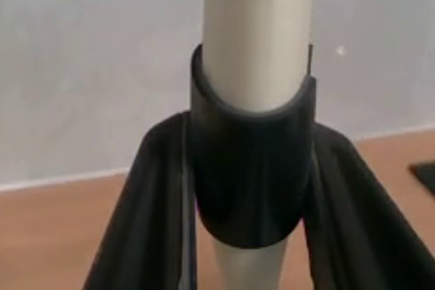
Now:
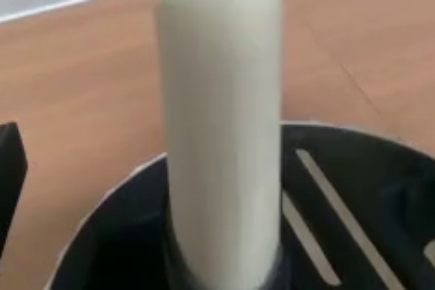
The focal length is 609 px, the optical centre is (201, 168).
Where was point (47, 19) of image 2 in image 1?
[55, 191]
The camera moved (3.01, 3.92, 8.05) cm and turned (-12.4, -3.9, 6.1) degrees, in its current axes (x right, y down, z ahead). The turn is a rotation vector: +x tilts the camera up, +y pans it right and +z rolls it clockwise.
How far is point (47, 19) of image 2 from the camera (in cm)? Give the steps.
In image 1: (55, 191)
Lens distortion: small
With the camera's turn undone = (55, 191) rotated by (12.4, 3.9, -6.1) degrees = (93, 72)
Disparity in y = 72 - 19 = 53 px
Pixels from centre = 72 - 168 = -96 px
Depth = (focal length × move down - pixels from centre × move ahead) / disparity = (609 × 3.92 - (-96) × 8.05) / 53 = (2387.28 - (-772.8)) / 53 = 3160.08 / 53 = 59.6 cm
